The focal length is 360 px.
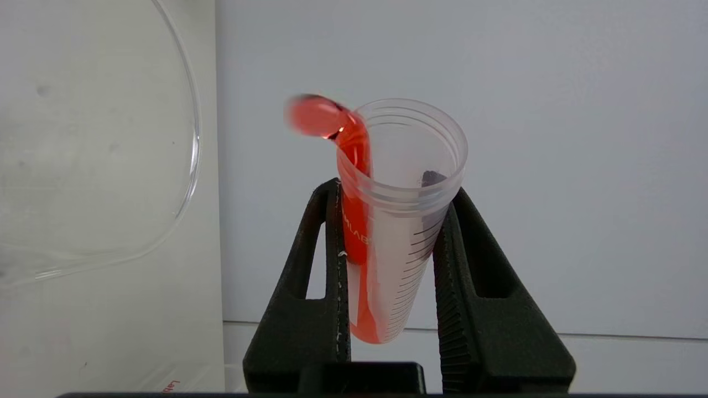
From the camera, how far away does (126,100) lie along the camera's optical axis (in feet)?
0.782

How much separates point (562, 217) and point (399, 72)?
215 millimetres

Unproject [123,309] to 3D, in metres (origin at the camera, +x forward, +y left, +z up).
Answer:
(0.235, 0.153, -0.070)

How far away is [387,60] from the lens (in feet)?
1.165

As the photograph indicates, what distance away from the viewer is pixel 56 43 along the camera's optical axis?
0.614 ft

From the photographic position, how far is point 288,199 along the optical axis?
378 mm

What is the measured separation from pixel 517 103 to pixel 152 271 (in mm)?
349

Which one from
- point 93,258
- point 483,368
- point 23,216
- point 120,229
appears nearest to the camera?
point 483,368

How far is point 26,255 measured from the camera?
0.172m

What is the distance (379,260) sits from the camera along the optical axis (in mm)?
88

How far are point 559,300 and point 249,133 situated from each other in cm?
36.0

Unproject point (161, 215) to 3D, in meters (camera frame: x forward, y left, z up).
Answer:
(0.275, 0.150, -0.009)

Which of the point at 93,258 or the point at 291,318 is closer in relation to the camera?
the point at 291,318

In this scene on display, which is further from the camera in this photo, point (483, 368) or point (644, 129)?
point (644, 129)

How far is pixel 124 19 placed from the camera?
0.771 ft

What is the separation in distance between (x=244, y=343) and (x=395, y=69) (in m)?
0.332

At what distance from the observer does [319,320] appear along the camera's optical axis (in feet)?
0.200
